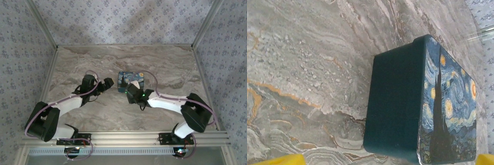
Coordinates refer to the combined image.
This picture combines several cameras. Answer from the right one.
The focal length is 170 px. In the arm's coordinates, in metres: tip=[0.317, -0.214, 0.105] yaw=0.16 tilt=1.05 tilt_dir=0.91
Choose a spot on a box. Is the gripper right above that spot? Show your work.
Box: pixel (398, 108)
Going straight down, the gripper lands at: (309, 149)
Offset right in the picture ~ 0.059 m
Offset up in the picture ~ 0.037 m
Picture right, in the arm's axes = (cos(yaw), sin(yaw)) = (cos(0.16), sin(0.16)) = (0.987, 0.159)
Picture up, in the arm's axes = (-sin(yaw), cos(yaw)) = (-0.159, 0.987)
Move = offset right * picture right + offset up * picture up = 0.059 * (0.987, 0.159) + 0.037 * (-0.159, 0.987) = (0.052, 0.046) m
New position = tip + move = (0.317, -0.214) + (0.052, 0.046) = (0.369, -0.168) m
Distance to move = sqrt(0.052**2 + 0.046**2) = 0.069 m
Lined up (within 0.02 m)? 0.069 >= 0.02, so no
